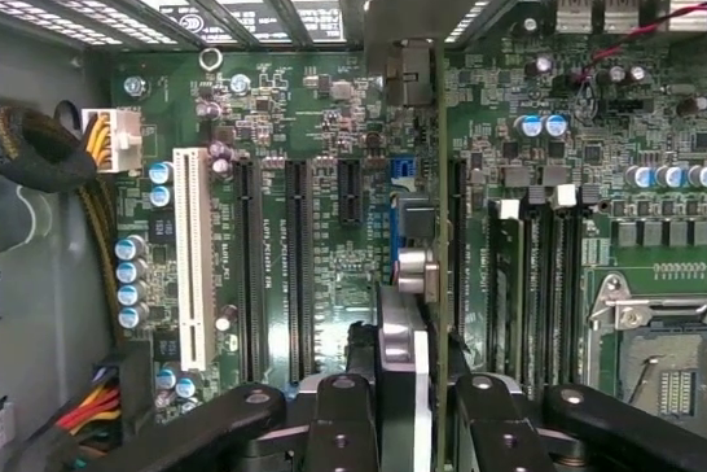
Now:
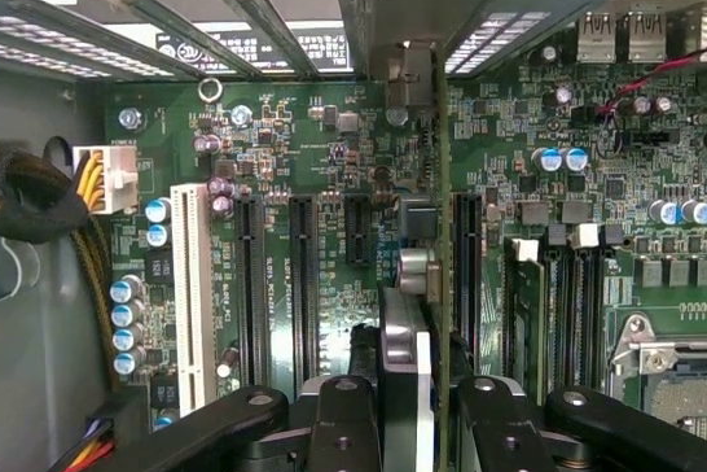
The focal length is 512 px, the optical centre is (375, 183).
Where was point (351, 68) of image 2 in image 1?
[344, 38]
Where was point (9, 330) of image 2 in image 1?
[23, 276]
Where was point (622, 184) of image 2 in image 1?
[599, 150]
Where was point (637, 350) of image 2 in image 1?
[613, 307]
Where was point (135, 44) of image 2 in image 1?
[143, 5]
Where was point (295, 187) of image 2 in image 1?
[291, 151]
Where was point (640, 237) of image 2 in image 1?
[616, 201]
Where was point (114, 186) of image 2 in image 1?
[120, 146]
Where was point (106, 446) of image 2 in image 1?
[112, 393]
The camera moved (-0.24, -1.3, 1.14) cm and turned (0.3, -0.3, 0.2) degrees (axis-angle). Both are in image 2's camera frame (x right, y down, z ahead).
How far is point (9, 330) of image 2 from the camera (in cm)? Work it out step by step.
Match in image 1: (23, 276)
Lens distortion: small
With the camera's turn undone = (23, 276) rotated by (-0.3, 0.3, -0.2) degrees = (27, 280)
Shift in y = 280 - 330 = -50 px
Pixels from centre = 280 - 183 = 97 px
Depth = (focal length · move down - pixels from centre · move ahead) / shift = (512 · (-1.3) - 97 · 1.14) / (-50) = (-665.6 - 110.58) / (-50) = -776.18 / (-50) = 15.5 cm
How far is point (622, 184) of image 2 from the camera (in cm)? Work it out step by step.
Match in image 1: (599, 150)
Lens distortion: small
With the camera's turn undone = (599, 150) rotated by (-0.3, 0.3, -0.2) degrees = (602, 152)
Shift in y = 152 - 184 = -32 px
Pixels from centre = 152 - 183 = -31 px
Depth = (focal length · move down - pixels from centre · move ahead) / shift = (512 · (-1.3) - (-31) · 1.14) / (-32) = (-665.6 - (-35.34)) / (-32) = -630.26 / (-32) = 19.7 cm
